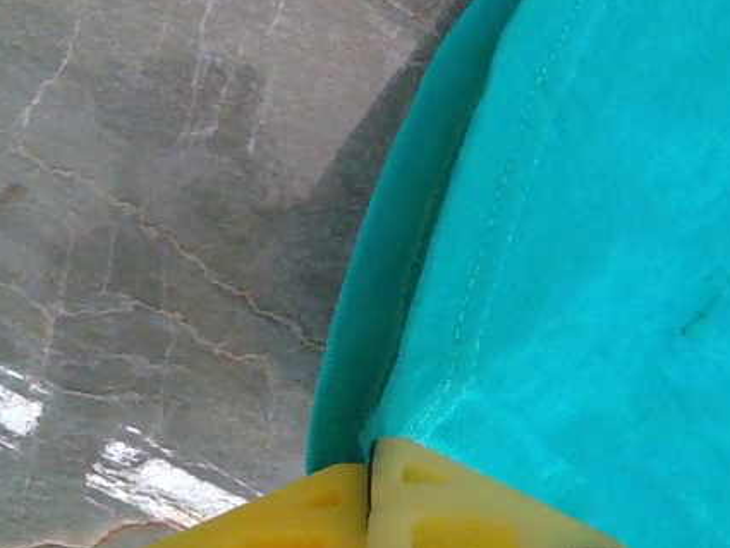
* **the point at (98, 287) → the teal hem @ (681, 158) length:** 117 mm
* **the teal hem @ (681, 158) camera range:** 135 mm
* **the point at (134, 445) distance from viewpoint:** 134 mm
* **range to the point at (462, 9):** 131 mm
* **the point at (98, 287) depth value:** 126 mm
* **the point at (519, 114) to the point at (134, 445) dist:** 99 mm
